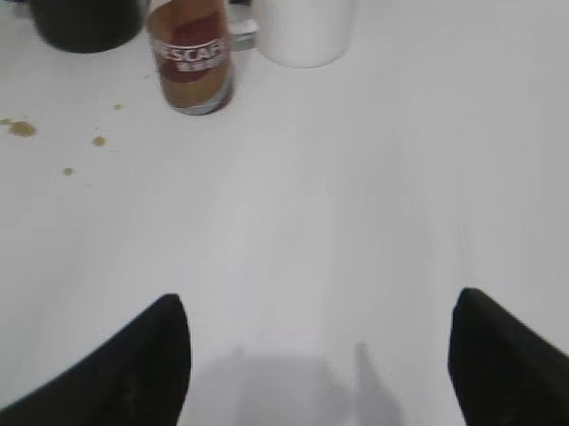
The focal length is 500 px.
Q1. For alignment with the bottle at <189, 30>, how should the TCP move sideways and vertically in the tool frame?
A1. 84 mm left and 54 mm up

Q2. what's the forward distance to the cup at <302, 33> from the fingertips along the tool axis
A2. 324 mm

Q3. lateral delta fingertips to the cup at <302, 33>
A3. 11 mm left

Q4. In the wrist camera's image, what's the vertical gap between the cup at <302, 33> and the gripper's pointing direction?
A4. 48 mm up

